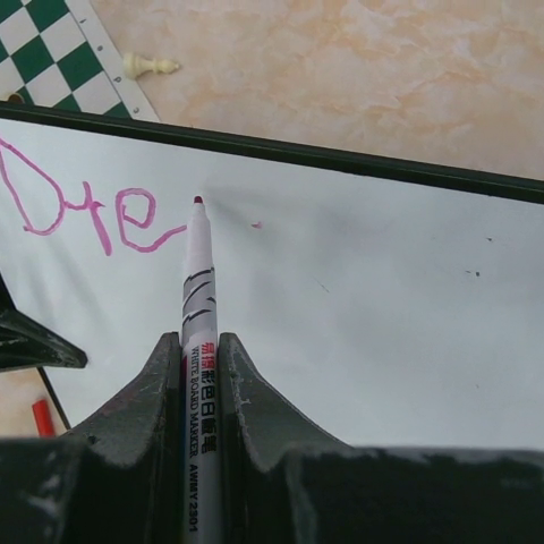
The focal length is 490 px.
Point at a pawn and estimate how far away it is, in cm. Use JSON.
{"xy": [138, 65], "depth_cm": 43.6}
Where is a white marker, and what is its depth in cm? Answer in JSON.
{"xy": [198, 328], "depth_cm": 13.1}
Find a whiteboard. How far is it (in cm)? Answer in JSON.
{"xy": [456, 317], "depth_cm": 19.3}
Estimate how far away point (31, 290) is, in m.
0.263
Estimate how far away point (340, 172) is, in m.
0.162
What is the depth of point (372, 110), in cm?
39.3
